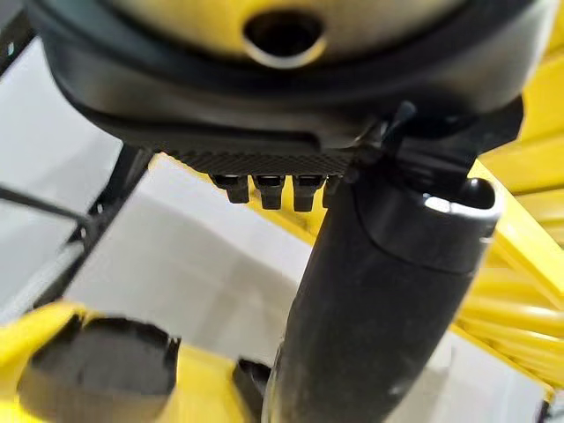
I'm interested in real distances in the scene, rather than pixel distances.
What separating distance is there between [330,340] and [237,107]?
0.07m

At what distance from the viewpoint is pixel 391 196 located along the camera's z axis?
0.06 m

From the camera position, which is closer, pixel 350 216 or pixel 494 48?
pixel 494 48

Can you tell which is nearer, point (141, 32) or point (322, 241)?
point (141, 32)

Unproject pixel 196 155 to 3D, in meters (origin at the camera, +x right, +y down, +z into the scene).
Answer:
(-0.028, -0.019, 0.077)

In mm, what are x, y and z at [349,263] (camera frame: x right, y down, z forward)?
(15, 11, 71)

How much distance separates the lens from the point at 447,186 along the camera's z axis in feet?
0.20

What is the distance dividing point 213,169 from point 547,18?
83 mm

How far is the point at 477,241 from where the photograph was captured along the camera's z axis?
6.1cm

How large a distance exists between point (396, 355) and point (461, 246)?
0.04m

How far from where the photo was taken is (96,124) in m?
0.06

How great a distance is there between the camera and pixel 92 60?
4.9 cm

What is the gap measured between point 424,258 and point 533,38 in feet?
0.15

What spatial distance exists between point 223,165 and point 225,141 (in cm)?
2.0

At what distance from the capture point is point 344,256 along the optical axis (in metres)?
0.07

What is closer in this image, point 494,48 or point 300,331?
point 494,48

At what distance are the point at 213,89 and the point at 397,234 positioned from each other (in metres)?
0.05

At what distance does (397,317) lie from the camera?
2.74 inches

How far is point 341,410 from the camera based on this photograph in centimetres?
8.4

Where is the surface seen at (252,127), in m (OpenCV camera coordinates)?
(-0.009, -0.021, 0.059)

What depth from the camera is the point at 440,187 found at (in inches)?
2.40
